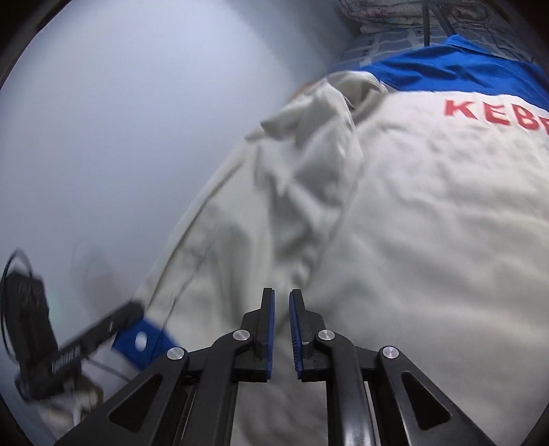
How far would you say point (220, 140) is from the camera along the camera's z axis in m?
0.437

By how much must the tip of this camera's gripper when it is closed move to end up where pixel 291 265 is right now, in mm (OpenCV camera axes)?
(17, -6, 88)

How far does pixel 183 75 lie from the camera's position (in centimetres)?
33.5

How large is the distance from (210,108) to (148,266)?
371 mm

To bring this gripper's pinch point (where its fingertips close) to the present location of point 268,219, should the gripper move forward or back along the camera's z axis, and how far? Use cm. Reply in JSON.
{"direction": "forward", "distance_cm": 12.6}

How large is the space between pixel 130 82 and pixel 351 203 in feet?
1.517

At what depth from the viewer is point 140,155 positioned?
0.325 meters

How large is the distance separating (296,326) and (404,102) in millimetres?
303

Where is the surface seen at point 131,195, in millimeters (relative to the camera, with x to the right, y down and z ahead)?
(-270, -75, 328)

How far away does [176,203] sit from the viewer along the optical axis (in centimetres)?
39.6

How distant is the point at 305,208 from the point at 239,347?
18.0 cm

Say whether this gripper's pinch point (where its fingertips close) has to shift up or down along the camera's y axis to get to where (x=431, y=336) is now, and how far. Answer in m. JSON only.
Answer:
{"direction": "down", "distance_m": 0.032}

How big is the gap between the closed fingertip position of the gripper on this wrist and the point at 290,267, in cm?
8.9

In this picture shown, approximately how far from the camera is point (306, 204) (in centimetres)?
23.4

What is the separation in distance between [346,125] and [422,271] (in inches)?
7.97

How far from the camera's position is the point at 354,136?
0.232 m

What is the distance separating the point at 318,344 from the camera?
75 millimetres

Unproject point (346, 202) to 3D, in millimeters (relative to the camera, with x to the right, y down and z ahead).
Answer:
(74, -34, 209)

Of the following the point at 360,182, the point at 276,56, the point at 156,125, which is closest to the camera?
the point at 360,182

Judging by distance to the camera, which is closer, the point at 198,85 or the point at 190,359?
the point at 190,359

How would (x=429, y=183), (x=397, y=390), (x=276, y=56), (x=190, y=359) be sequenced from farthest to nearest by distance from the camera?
(x=276, y=56) > (x=429, y=183) > (x=190, y=359) > (x=397, y=390)

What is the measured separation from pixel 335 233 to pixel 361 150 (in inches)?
4.39

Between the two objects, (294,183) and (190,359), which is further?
(294,183)

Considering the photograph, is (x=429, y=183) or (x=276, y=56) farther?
(x=276, y=56)

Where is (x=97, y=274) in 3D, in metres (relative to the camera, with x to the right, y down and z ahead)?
(-0.338, 0.075, 0.293)

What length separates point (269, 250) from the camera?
0.240 m

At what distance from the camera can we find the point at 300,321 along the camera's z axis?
0.090m
